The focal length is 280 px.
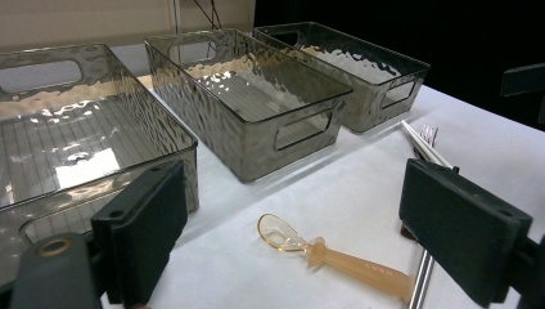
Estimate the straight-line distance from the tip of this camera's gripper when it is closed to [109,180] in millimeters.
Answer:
133

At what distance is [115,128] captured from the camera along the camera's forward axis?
13.44 inches

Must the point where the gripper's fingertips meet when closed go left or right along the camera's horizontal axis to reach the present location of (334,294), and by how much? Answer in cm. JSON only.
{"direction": "right", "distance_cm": 3.8}

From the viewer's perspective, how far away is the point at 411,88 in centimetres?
42.2

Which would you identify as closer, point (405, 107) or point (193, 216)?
point (193, 216)

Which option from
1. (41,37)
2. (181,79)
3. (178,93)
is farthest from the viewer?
(41,37)

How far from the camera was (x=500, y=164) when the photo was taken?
37.1cm

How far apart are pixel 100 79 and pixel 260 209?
293 mm

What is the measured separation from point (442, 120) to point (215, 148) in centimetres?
37.1

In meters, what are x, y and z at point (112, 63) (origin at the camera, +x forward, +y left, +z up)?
(0.353, 0.204, 0.116)

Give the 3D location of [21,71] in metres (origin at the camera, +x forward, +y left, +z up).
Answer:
(0.325, 0.294, 0.098)

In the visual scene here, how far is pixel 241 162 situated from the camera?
0.280 meters

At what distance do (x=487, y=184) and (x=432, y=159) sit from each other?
6.7 cm

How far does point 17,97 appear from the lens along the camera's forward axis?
0.336 meters

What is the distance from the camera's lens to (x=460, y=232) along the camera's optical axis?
72 mm

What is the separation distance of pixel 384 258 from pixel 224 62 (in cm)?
40.1

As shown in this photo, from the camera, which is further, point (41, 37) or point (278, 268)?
point (41, 37)

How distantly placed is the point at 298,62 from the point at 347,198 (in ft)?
0.647

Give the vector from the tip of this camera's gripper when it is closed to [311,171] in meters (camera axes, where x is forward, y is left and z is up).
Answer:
(0.207, -0.036, -0.012)

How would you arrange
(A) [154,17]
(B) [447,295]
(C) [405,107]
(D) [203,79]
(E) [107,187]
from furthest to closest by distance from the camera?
1. (A) [154,17]
2. (D) [203,79]
3. (C) [405,107]
4. (B) [447,295]
5. (E) [107,187]

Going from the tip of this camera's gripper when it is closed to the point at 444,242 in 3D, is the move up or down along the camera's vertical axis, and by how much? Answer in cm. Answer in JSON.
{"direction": "down", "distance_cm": 1.7}

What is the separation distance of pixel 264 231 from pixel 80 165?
0.204m

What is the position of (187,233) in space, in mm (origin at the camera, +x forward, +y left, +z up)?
(239, 73, -68)

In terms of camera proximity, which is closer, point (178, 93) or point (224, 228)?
point (224, 228)

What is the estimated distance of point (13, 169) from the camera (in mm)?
275

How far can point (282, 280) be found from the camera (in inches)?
8.49

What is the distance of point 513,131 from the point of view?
0.443 m
